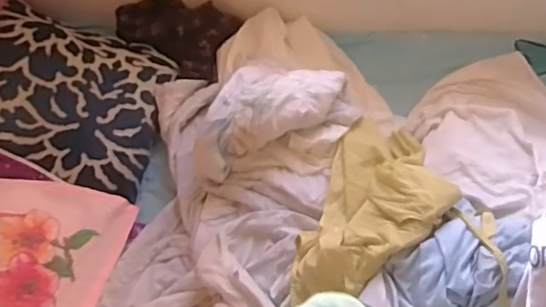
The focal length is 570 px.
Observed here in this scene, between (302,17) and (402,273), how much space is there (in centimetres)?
73.5

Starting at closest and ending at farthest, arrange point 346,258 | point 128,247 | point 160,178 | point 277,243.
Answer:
1. point 346,258
2. point 277,243
3. point 128,247
4. point 160,178

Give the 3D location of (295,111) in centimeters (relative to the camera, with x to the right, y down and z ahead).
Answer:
(4.6, -7.9, 108.8)

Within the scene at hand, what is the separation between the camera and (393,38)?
139.9 centimetres

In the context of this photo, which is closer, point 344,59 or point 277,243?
point 277,243

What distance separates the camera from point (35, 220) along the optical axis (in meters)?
1.143

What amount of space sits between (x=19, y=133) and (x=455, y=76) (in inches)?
37.57

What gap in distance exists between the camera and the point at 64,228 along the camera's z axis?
114.5 cm

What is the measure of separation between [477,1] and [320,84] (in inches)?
17.97

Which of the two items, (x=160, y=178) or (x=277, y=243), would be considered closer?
(x=277, y=243)

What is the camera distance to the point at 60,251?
43.92 inches

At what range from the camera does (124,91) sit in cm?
133.3

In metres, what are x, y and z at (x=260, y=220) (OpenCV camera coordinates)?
(-0.022, 0.129, 1.088)

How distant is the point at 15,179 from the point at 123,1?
0.559 m

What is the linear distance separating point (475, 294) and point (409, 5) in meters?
0.740

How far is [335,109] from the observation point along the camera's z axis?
1140mm

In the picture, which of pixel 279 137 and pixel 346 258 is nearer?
pixel 346 258

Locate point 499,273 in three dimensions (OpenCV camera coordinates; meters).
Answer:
(0.357, 0.188, 0.848)

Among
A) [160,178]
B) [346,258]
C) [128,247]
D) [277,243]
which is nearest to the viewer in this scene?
[346,258]

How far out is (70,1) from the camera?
157.3 centimetres

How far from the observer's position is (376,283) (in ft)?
3.014

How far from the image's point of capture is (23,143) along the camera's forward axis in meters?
1.268

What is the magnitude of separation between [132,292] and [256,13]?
73.7cm
